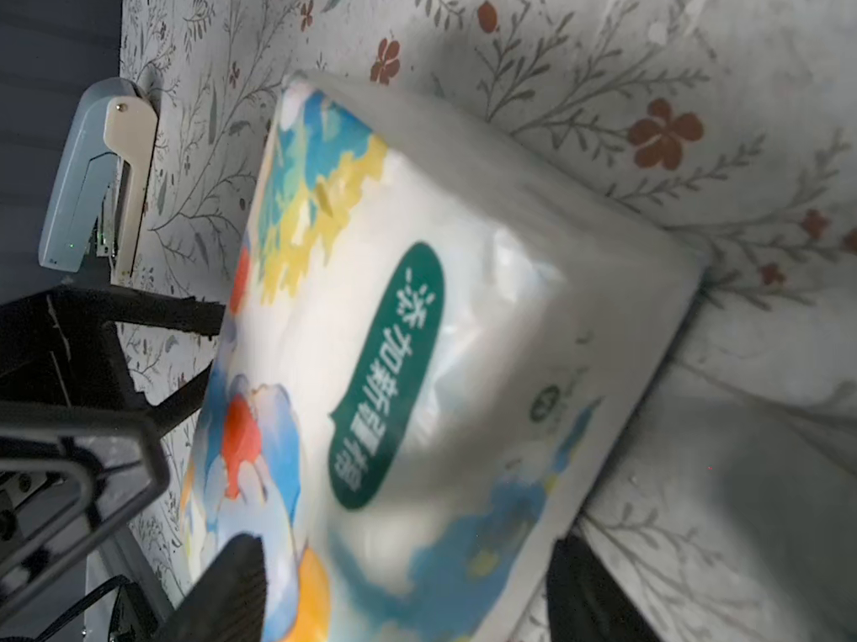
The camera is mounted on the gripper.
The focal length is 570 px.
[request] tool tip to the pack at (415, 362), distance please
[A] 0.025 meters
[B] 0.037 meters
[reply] [B] 0.037 meters
